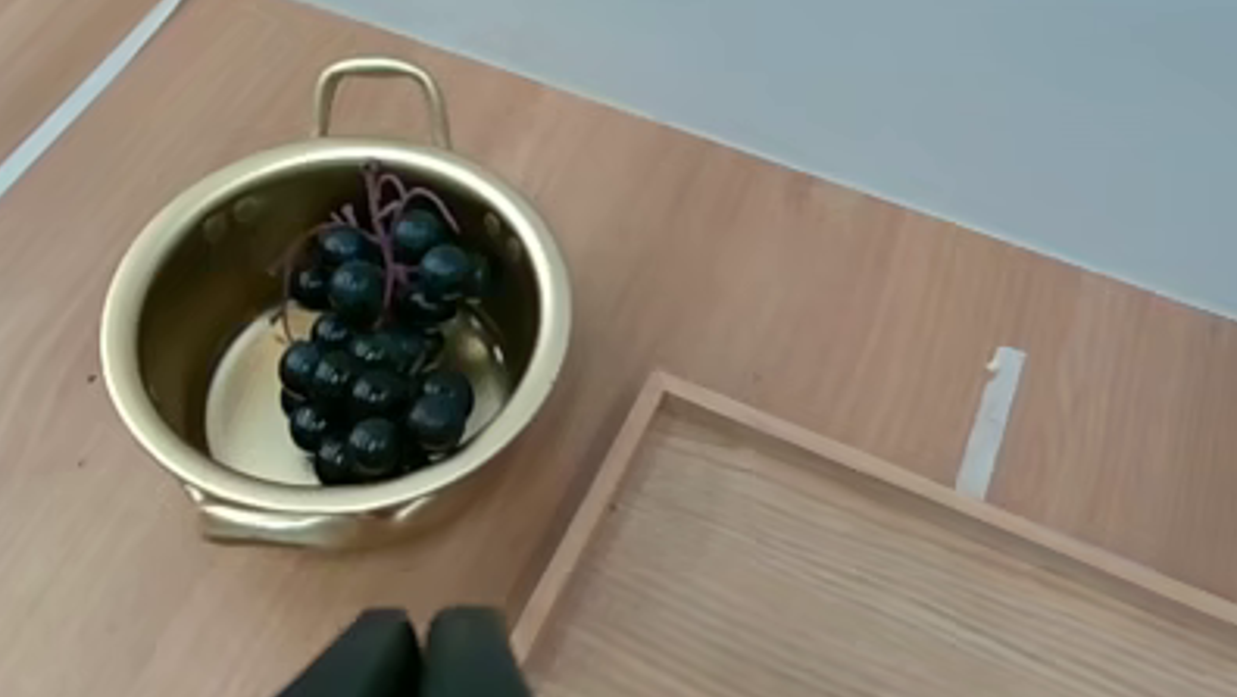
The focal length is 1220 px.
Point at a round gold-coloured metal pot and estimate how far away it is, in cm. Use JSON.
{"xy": [192, 339], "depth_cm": 47.4}
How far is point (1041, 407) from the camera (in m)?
0.495
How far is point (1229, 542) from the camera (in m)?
0.462
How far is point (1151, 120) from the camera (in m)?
0.468
